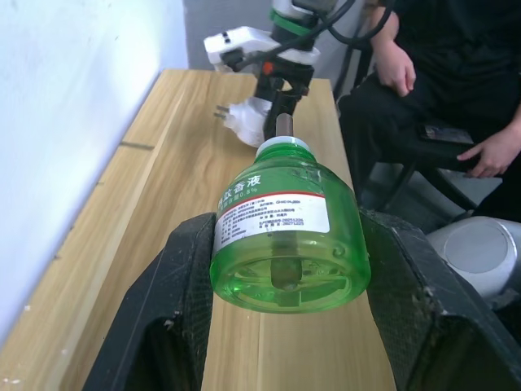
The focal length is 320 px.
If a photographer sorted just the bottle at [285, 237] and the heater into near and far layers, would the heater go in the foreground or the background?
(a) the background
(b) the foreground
a
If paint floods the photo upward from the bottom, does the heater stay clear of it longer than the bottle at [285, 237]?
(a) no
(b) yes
b
